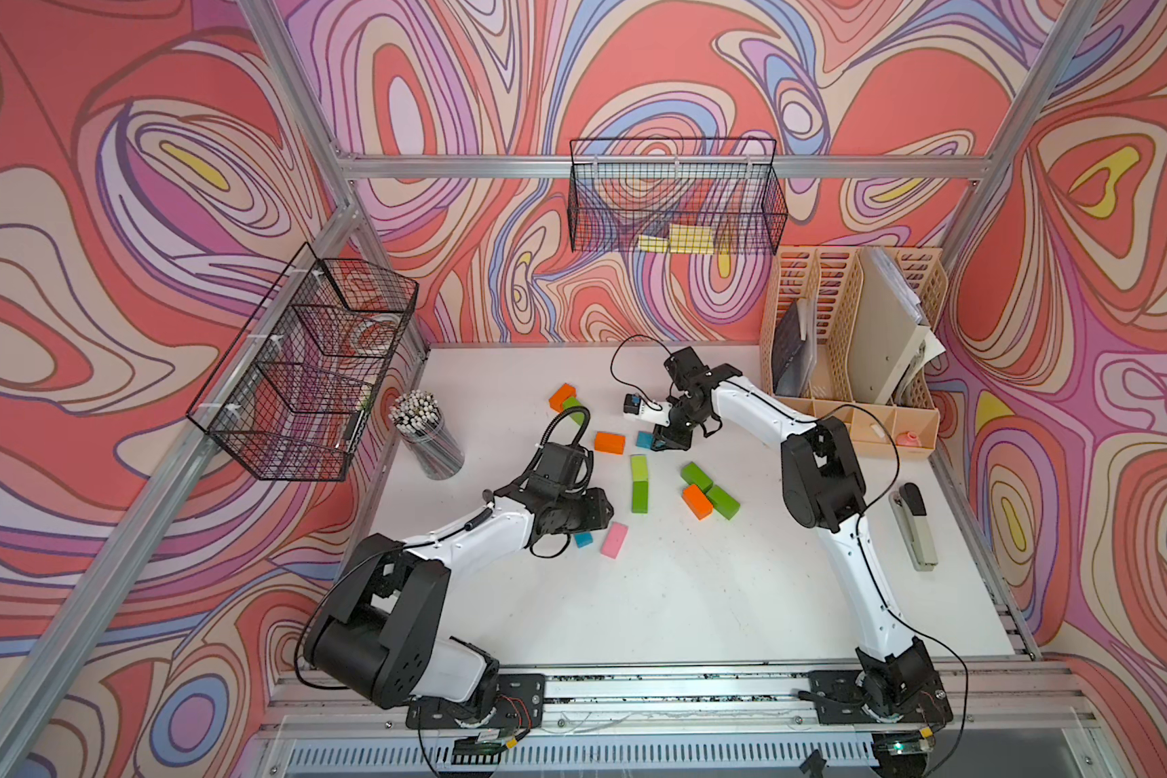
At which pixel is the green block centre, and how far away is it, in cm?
(639, 491), 97.3 cm
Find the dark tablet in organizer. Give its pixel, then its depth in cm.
(794, 364), 106.3 cm
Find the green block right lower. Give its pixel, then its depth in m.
(726, 505), 0.940 m
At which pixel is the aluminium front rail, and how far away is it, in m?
(1010, 698), 0.772 m
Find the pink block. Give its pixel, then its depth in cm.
(615, 534), 92.1 cm
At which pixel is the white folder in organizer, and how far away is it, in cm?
(891, 339), 88.3 cm
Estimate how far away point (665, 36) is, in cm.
78.8
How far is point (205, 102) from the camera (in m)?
0.649
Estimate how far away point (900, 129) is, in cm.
90.3
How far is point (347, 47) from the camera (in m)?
0.779
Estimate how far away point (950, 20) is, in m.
0.769
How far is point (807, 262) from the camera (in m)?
1.057
